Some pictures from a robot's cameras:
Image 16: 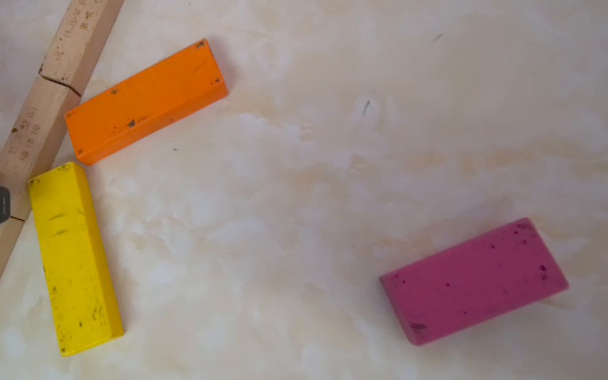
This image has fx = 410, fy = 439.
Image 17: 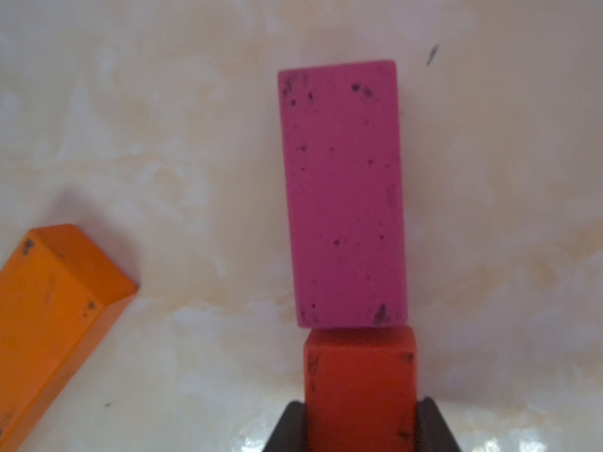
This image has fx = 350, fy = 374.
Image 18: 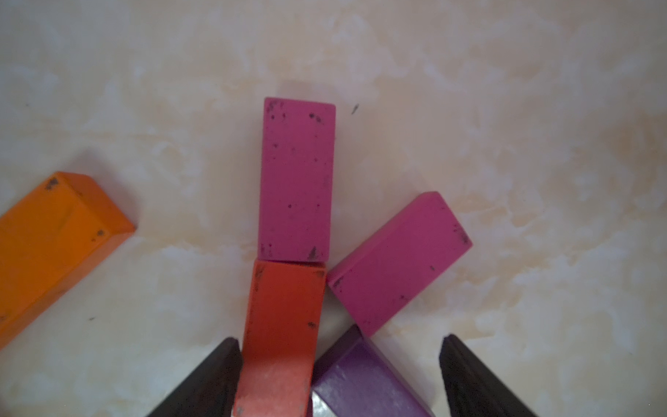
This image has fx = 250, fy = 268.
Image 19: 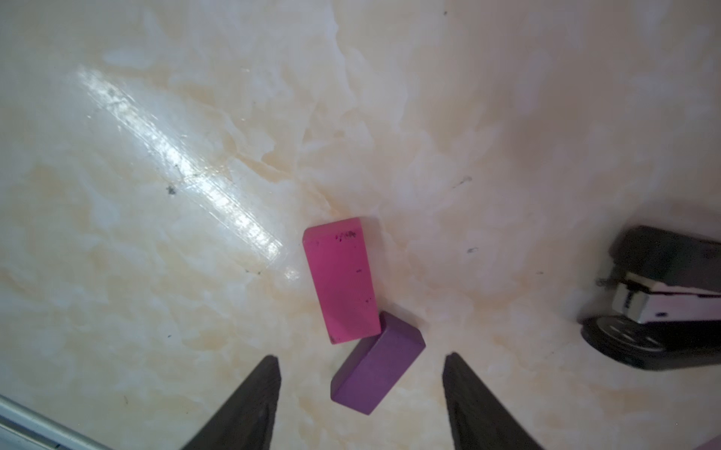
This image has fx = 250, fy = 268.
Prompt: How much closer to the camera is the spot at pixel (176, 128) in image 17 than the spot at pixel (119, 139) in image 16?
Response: 10 cm.

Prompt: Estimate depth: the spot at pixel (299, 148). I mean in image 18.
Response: 10 cm.

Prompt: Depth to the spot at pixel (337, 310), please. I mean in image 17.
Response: 9 cm.

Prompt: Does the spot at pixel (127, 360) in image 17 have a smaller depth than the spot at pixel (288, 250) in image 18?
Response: No.

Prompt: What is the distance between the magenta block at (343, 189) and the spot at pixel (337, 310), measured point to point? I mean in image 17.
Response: 3 cm.

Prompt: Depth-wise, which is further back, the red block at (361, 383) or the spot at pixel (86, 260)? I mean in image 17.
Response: The spot at pixel (86, 260).

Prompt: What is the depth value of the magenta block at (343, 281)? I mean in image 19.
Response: 13 cm.

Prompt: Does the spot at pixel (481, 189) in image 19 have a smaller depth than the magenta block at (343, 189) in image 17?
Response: No.

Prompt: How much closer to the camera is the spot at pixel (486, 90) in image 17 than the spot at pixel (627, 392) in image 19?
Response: 11 cm.

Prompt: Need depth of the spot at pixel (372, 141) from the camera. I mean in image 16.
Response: 22 cm.

